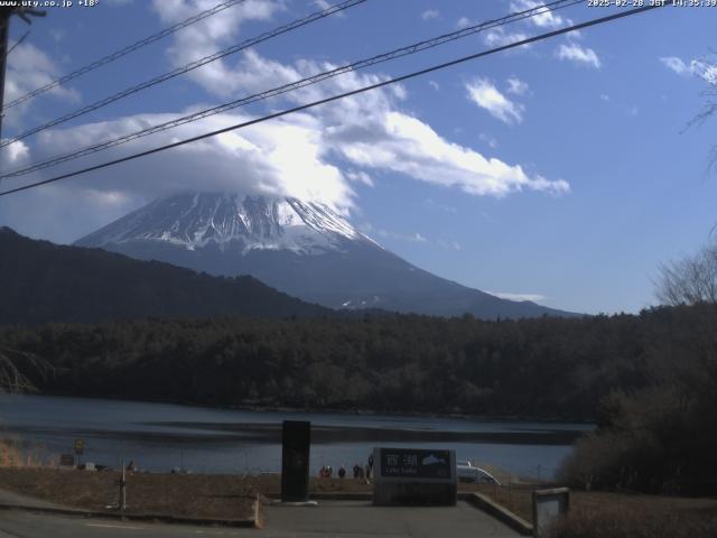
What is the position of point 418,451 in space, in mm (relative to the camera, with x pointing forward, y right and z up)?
(18641, 1107, -3364)

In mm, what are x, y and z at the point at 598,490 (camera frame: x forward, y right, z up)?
(23906, 5694, -5243)

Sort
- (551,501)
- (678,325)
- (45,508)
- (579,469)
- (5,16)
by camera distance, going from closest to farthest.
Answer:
(551,501)
(45,508)
(5,16)
(579,469)
(678,325)

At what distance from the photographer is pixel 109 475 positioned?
21.6 metres

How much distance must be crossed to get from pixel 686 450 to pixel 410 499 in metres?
13.3

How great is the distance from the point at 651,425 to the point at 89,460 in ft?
105

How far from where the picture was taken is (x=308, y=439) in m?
18.3

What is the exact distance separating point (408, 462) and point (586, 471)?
12.1m

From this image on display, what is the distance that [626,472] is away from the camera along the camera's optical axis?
28125 millimetres

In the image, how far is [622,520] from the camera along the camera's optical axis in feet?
35.9

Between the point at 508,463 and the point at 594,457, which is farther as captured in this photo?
the point at 508,463

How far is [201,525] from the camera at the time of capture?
15.3 m

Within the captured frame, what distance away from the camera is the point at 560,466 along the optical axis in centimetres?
3300

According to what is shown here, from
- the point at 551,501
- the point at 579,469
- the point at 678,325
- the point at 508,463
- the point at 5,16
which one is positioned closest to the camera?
the point at 551,501

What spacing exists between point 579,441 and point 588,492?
35.3 ft

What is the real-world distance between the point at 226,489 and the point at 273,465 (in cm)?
3143

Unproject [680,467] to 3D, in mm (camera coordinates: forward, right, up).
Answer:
(27766, 8864, -5473)

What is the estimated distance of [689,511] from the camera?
12977 millimetres

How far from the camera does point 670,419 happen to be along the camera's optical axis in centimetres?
3012

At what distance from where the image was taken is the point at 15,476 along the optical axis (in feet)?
62.9

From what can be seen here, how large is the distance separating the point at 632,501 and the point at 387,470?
4.55m

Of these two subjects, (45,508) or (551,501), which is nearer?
(551,501)
